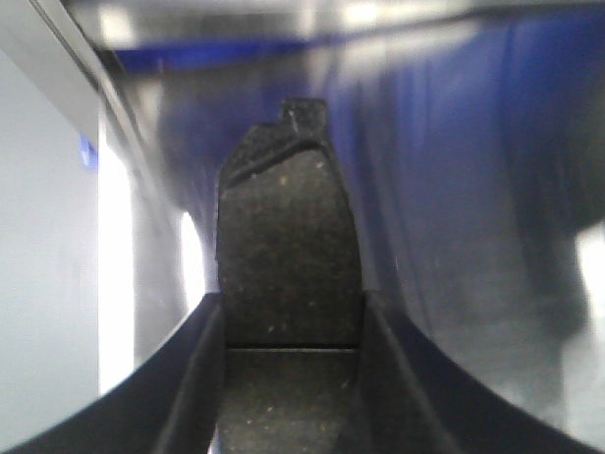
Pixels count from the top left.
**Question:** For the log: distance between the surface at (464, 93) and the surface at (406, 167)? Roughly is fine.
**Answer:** approx. 0.09 m

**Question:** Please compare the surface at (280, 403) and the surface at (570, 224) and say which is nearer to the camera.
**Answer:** the surface at (280, 403)

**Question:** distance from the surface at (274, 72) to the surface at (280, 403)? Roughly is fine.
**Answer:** approx. 0.39 m

